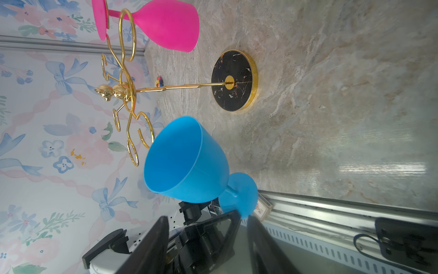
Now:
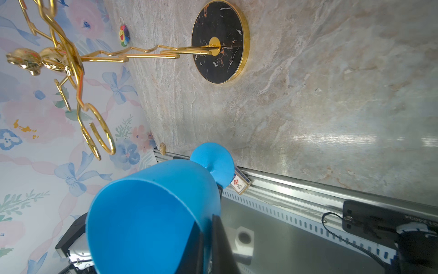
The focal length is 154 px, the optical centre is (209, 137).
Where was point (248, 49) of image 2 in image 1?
[257, 81]
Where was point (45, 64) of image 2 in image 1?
[114, 93]
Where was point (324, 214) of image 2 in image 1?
[354, 238]
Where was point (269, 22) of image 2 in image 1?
[271, 59]
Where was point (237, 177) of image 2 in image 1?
[258, 202]
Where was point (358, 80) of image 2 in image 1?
[356, 94]
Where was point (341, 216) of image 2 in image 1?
[376, 238]
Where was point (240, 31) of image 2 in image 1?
[249, 69]
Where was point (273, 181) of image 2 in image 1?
[295, 203]
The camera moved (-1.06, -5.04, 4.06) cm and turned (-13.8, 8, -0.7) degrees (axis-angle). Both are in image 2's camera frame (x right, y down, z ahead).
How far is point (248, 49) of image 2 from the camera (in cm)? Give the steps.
In image 1: (257, 81)
Lens distortion: small, but non-square pixels can throw off triangulation
Estimated depth ≈ 31.8 cm
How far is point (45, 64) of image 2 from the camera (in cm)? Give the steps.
In image 1: (114, 93)
Lens distortion: small, but non-square pixels can throw off triangulation
Estimated depth ≈ 16.5 cm
